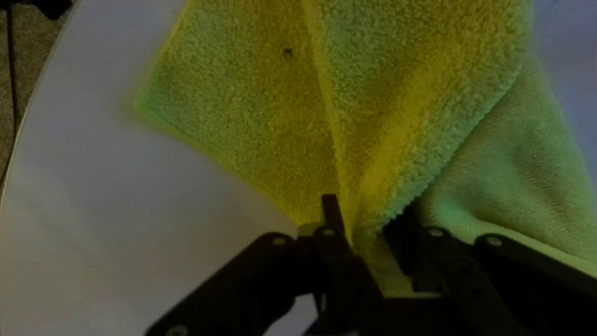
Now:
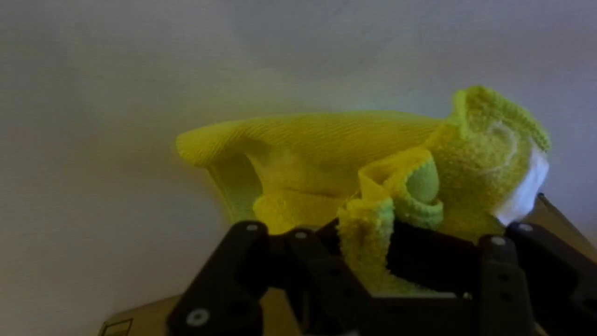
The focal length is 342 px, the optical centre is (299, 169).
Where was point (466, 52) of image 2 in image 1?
out of view
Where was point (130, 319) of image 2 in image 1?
out of view
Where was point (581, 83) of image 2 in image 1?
out of view
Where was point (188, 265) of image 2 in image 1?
out of view
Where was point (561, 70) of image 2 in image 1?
out of view
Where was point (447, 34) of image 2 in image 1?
out of view
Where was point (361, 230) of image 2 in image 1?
on the gripper
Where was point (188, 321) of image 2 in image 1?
on the gripper
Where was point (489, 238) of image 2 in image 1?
on the gripper
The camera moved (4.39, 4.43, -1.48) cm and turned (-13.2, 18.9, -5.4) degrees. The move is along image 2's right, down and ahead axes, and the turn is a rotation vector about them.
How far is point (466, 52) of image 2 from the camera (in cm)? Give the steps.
In image 1: out of view, so can't triangulate
Estimated depth: about 22.5 cm
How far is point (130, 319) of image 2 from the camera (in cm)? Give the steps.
In image 1: out of view, so can't triangulate
Estimated depth: about 37.1 cm
